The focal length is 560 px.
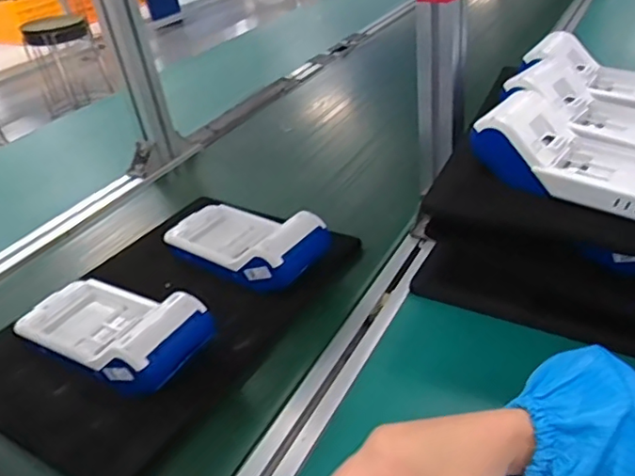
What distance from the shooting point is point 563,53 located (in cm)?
60.3

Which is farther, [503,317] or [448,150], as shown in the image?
[448,150]

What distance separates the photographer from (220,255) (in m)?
0.611

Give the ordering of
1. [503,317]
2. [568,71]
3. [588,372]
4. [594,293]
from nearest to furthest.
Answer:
[588,372], [594,293], [503,317], [568,71]

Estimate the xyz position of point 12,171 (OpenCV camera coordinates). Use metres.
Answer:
(-1.330, -0.293, 2.620)

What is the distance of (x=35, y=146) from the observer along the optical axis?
2.617m

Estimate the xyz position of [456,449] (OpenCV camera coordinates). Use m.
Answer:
(0.078, 0.119, 0.309)

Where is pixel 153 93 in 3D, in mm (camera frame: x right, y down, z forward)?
(-229, -204, 819)

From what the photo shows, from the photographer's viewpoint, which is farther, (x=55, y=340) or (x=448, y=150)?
(x=448, y=150)

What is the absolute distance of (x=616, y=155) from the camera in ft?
1.559

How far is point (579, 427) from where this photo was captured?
0.294m

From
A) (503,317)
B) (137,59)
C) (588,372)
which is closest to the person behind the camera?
(588,372)

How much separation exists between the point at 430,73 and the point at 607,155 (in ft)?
0.632

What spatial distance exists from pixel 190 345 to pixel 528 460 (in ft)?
0.971

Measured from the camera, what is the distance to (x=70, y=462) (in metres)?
0.462

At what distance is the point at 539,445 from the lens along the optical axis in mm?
301

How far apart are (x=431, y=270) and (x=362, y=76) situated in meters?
0.933

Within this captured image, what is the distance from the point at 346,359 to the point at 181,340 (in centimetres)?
15.2

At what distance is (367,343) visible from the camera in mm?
541

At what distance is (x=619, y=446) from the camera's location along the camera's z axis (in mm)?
296

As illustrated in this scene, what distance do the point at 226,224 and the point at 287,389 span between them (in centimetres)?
22.6

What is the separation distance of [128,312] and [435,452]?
1.168 feet

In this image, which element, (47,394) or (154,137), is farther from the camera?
(154,137)
